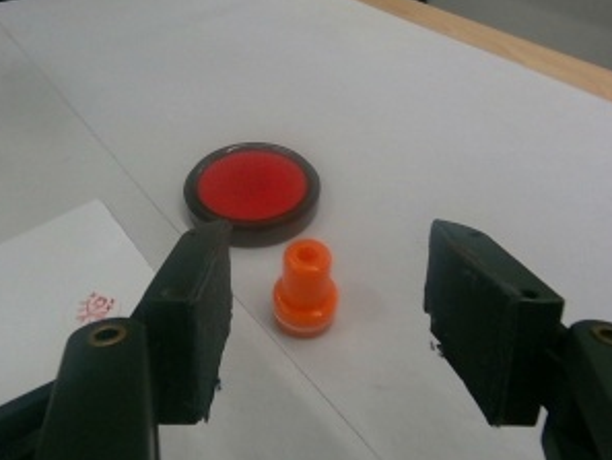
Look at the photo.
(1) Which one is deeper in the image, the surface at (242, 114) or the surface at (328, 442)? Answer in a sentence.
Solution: The surface at (242, 114) is more distant.
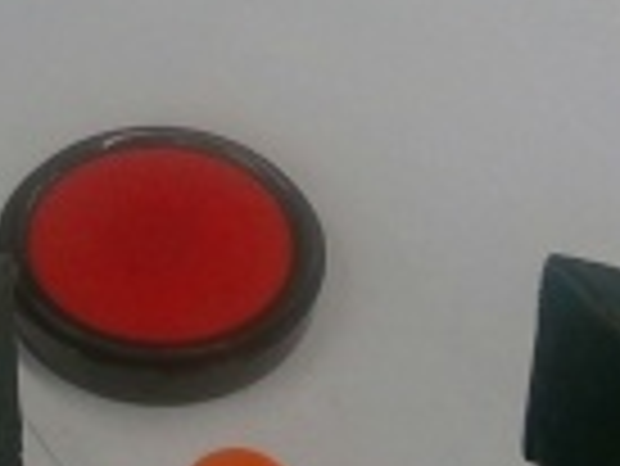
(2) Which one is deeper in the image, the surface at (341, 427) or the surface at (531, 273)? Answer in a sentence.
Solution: The surface at (531, 273) is more distant.
